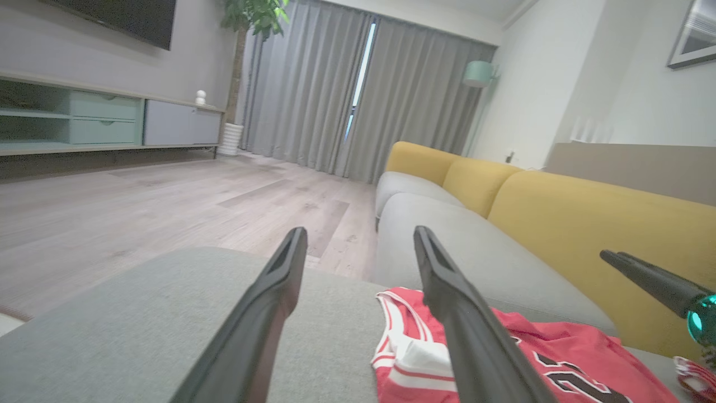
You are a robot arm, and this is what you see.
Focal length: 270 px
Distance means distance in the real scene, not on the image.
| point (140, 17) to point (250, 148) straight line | 1971 millimetres. |
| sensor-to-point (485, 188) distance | 1747 millimetres. |
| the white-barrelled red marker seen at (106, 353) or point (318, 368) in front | White-barrelled red marker not visible. |
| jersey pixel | (559, 347) |
